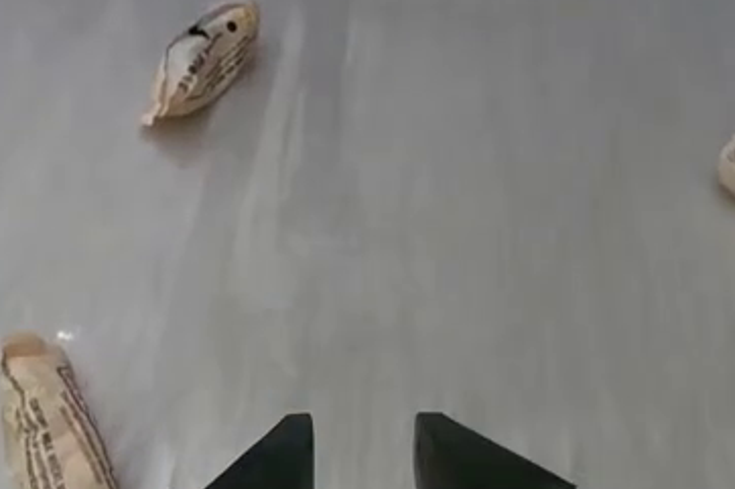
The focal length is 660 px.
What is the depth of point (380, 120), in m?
0.286
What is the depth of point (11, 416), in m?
0.180
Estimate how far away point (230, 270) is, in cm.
23.3
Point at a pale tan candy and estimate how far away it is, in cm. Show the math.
Location: (208, 51)
Edge pixels: (174, 38), (224, 88)
Apparent size = sqrt((224 - 174)**2 + (88 - 38)**2) = 71 px
Physical size ~ 2.8 cm
Depth = focal length * physical size / apparent size = 660 * 2.8 / 71 = 26.0 cm
